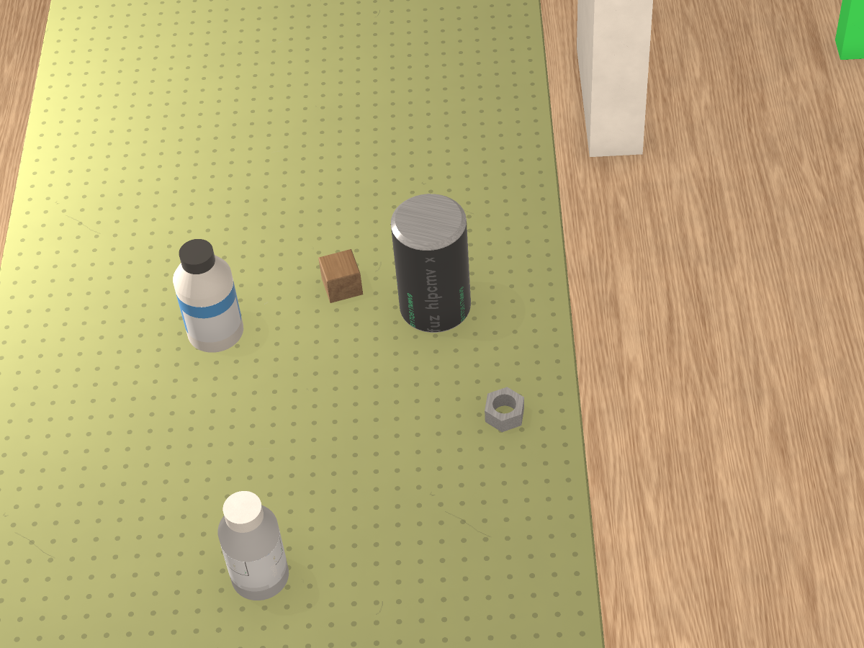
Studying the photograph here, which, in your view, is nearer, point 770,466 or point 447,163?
point 447,163

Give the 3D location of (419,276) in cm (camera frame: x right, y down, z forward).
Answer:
(-1.1, -4.1, 142.9)

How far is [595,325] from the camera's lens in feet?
7.823

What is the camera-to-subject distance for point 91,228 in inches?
62.88

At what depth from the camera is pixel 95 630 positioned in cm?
131.8

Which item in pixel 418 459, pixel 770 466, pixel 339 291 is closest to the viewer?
pixel 418 459

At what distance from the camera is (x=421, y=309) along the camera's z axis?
4.804ft

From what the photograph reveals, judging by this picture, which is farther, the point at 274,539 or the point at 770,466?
the point at 770,466

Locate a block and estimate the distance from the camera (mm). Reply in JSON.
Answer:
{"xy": [340, 276], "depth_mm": 1499}

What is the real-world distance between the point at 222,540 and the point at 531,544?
0.256 meters

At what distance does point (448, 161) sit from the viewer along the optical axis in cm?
162.9

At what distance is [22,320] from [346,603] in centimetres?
44.0

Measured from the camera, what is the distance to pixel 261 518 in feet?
4.155

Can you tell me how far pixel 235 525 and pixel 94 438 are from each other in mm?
239

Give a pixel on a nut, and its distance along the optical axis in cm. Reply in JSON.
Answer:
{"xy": [504, 400], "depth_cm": 143.1}

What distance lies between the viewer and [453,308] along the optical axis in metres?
1.469

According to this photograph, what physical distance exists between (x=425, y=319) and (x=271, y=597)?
29.7 centimetres

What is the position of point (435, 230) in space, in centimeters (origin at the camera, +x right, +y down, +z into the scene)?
(0.3, -8.1, 140.8)

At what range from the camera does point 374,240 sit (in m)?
1.568
